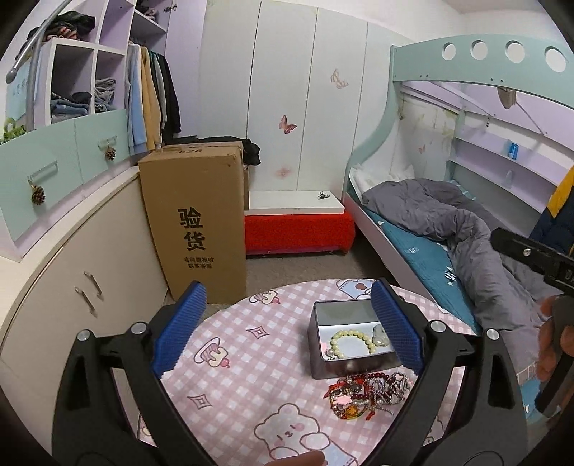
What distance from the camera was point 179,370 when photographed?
0.745 ft

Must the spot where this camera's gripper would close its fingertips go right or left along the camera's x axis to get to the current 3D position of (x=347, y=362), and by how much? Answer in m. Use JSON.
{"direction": "right", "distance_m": 0.068}

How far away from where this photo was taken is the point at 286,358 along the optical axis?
27.0 cm

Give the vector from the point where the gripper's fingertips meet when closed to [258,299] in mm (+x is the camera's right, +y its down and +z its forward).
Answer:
(-52, 99, 234)

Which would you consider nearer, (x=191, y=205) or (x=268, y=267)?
(x=191, y=205)

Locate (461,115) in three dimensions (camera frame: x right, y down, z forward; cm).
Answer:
(163.7, -101.0, 144.0)

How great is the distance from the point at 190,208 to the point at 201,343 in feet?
2.272

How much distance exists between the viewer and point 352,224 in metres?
1.470

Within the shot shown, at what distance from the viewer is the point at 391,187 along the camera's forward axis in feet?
4.676

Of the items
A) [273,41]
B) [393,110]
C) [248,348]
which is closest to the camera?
[248,348]

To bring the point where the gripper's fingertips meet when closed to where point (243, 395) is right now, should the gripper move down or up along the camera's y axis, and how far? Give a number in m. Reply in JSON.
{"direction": "down", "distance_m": 0.186}

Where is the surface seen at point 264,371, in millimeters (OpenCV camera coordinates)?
(-32, 203, 249)

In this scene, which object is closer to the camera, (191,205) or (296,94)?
(191,205)

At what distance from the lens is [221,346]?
0.275 meters

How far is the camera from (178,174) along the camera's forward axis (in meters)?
0.776

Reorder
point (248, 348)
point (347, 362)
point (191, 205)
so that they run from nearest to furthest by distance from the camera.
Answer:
point (347, 362), point (248, 348), point (191, 205)

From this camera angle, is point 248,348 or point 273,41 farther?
point 273,41

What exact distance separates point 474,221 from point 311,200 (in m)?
1.048

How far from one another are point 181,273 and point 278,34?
1577 mm

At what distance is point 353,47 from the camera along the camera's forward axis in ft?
3.833

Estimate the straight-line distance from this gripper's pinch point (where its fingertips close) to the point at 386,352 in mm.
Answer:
189

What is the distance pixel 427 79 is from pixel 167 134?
1586 millimetres

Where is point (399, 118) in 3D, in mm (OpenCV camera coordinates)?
(878, -818, 1472)

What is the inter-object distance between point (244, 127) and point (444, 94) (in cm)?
172.6

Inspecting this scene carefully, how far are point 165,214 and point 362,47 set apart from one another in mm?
1651

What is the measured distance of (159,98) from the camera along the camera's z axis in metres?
0.901

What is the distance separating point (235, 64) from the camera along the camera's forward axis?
45.18 inches
